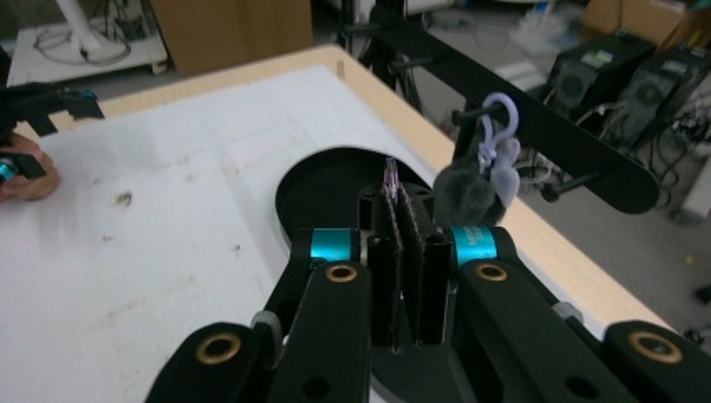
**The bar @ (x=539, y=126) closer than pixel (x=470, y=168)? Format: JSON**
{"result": true}

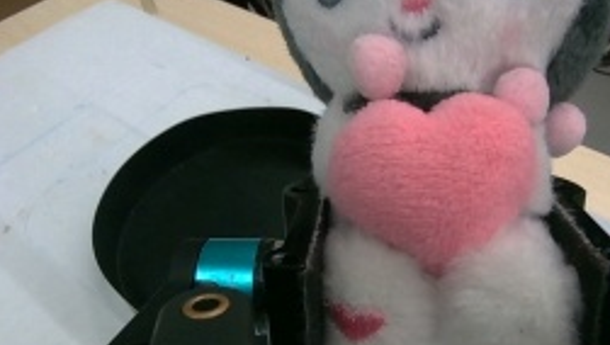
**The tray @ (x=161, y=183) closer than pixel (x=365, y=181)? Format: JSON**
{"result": false}

